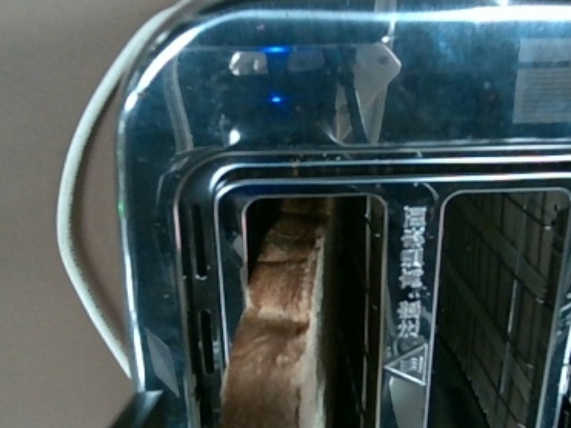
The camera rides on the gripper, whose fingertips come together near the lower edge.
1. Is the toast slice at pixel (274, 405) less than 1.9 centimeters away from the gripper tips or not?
No
